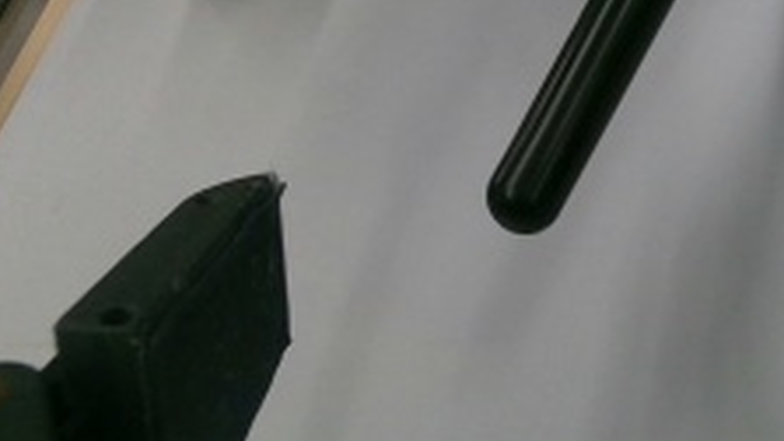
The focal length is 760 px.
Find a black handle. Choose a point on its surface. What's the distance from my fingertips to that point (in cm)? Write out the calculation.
Where the fingertips would meet: pixel (541, 224), depth ≈ 11.4 cm
Black handle: pixel (628, 8), depth ≈ 11.5 cm
Ahead = object depth − fingertip depth = 11.5 − 11.4 = 0.1 cm
Right of the fingertips ≈ 1.3 cm
Down from the fingertips ≈ -3.3 cm
Distance = √(ahead² + right² + down²) = √(0.1² + 1.3² + (-3.3)²) = 3.5 cm
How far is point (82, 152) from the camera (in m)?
0.311
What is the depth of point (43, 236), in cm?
29.9
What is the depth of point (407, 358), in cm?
17.8
